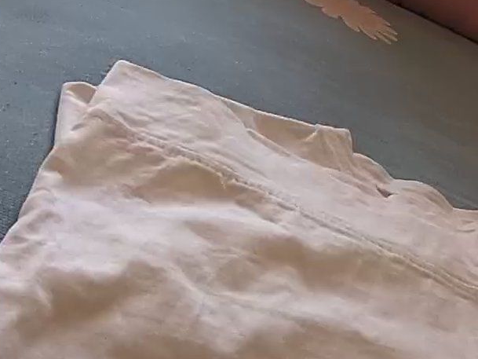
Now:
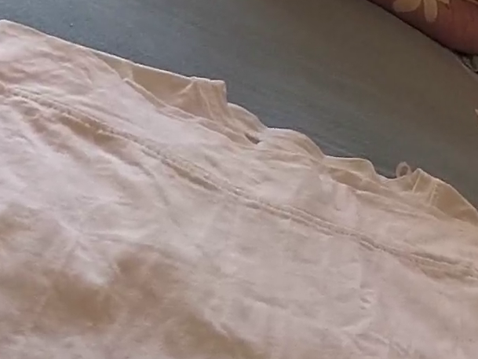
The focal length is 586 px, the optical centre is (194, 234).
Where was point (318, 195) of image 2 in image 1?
[455, 252]
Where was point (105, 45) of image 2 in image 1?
[225, 91]
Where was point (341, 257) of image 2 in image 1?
[476, 318]
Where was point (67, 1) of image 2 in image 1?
[183, 44]
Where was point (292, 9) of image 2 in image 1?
[408, 55]
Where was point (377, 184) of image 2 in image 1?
out of view
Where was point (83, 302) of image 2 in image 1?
out of view
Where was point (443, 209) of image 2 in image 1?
out of view
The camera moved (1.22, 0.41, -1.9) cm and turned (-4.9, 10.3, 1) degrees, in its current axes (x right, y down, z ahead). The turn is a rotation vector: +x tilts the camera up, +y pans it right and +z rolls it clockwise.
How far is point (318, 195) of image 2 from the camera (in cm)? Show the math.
Match in image 1: (455, 252)
Lens distortion: too large to triangulate
Depth by eye ≈ 33.9 cm
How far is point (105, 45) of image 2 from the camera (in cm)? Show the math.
Match in image 1: (225, 91)
Lens distortion: too large to triangulate
Depth by eye ≈ 36.1 cm
